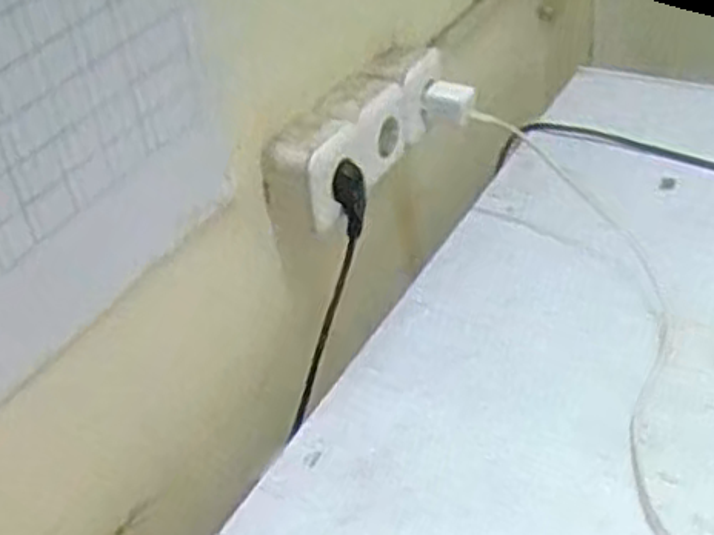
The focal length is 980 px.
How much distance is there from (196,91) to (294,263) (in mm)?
212

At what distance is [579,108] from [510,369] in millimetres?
432

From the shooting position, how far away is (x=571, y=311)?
0.878 m

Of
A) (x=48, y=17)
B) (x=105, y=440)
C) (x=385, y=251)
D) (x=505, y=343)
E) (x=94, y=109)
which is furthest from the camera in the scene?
(x=385, y=251)

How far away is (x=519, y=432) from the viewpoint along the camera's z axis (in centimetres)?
79.5

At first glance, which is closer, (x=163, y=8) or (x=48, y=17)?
(x=48, y=17)

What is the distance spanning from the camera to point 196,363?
0.796 m

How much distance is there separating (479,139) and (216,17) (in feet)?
1.480

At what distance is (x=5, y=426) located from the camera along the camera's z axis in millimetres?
630

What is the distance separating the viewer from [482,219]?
0.985 metres

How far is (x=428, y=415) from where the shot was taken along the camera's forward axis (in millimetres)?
813

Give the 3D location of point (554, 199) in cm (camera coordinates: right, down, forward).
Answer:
(20.3, -7.0, 99.7)

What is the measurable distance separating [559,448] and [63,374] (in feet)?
1.259

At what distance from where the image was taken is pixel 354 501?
2.455 feet

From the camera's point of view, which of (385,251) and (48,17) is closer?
(48,17)

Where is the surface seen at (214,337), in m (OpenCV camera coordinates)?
(-0.117, 0.058, 0.810)

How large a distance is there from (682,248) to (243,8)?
0.474 m

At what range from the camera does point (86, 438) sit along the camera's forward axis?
0.705 meters

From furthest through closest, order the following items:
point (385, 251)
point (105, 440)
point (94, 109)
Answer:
1. point (385, 251)
2. point (105, 440)
3. point (94, 109)

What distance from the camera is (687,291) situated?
883 millimetres

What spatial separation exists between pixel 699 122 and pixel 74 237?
29.86 inches

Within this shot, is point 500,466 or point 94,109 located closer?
point 94,109

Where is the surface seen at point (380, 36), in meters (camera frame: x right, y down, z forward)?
(0.023, -0.225, 0.949)
